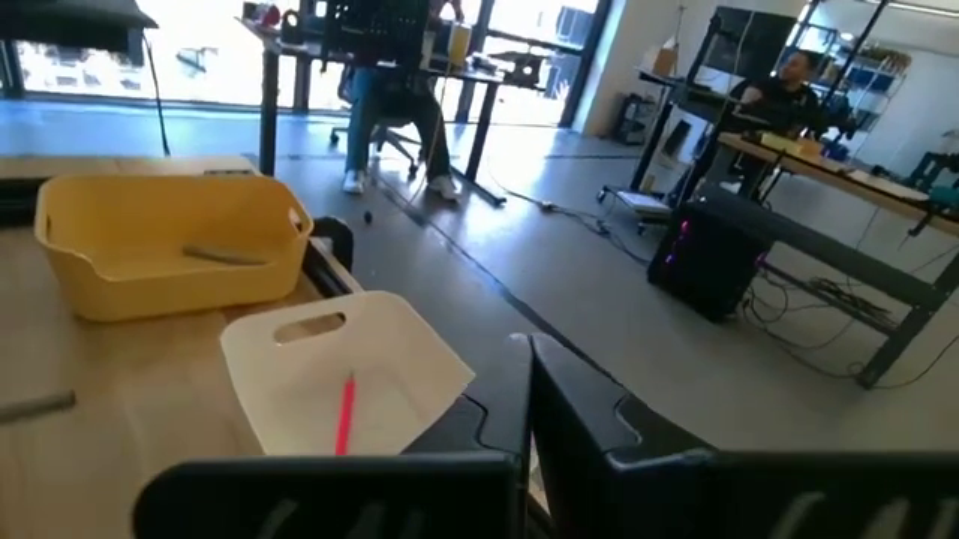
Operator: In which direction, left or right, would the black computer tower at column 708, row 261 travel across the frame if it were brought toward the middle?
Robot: left
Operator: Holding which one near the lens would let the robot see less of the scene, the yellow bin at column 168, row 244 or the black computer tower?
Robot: the black computer tower
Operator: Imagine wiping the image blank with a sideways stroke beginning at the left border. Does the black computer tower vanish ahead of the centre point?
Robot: no
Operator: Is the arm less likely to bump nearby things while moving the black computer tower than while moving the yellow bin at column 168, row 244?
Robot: no
